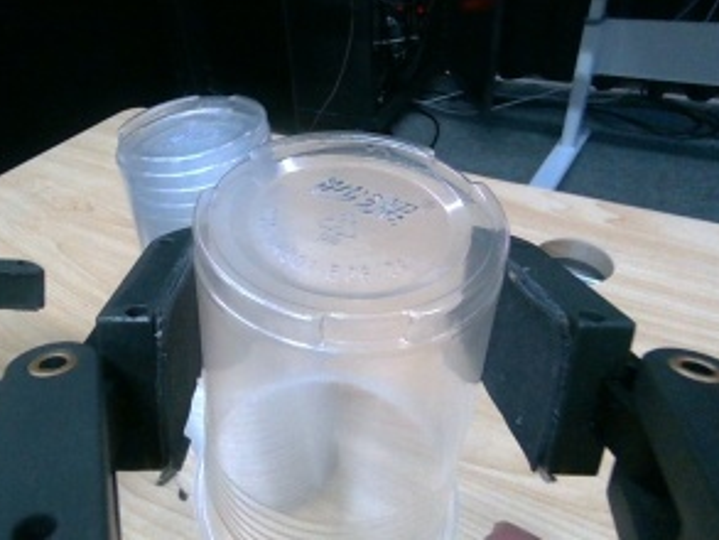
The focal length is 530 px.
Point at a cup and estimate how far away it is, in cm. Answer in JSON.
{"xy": [352, 236], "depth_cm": 8.5}
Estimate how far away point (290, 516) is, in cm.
9.2
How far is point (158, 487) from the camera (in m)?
0.271
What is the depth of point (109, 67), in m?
1.361
